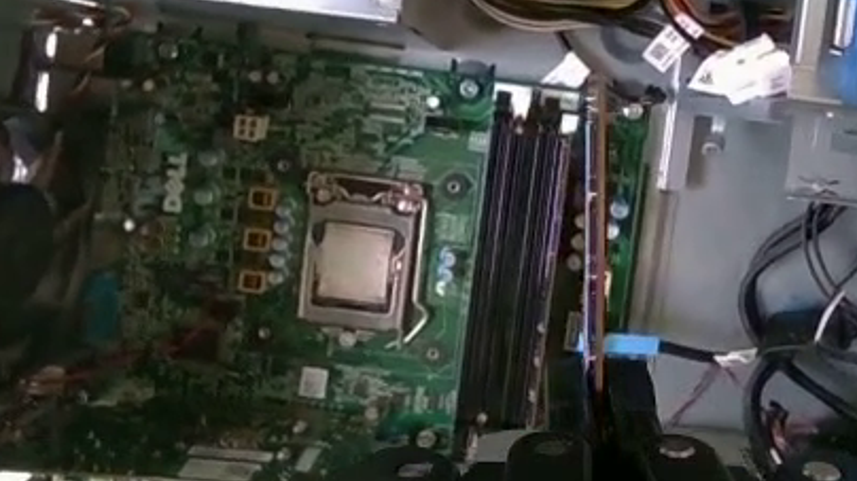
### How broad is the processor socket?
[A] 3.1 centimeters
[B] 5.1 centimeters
[B] 5.1 centimeters

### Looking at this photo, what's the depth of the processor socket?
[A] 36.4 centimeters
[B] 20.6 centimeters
[A] 36.4 centimeters

